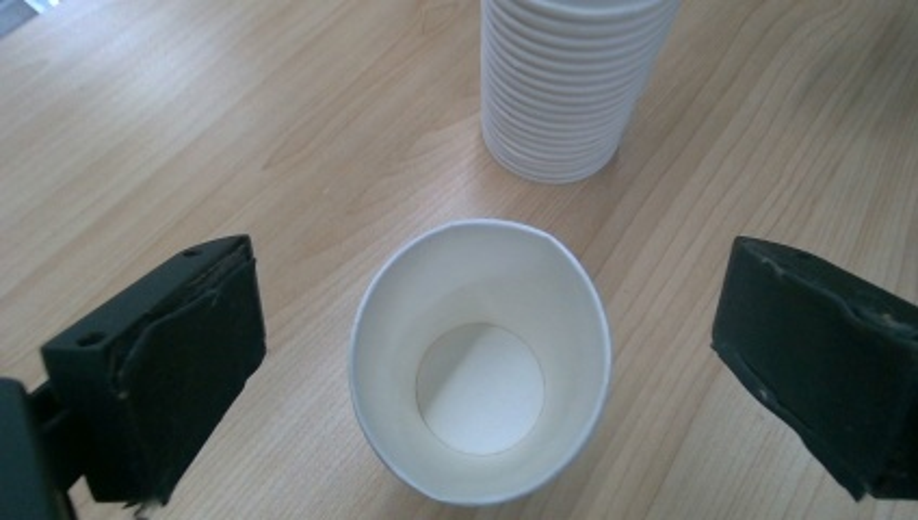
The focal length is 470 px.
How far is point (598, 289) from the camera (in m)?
0.21
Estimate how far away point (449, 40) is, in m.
0.28
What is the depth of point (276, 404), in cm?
19.9
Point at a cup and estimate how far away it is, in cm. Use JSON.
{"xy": [479, 367], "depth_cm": 20.1}
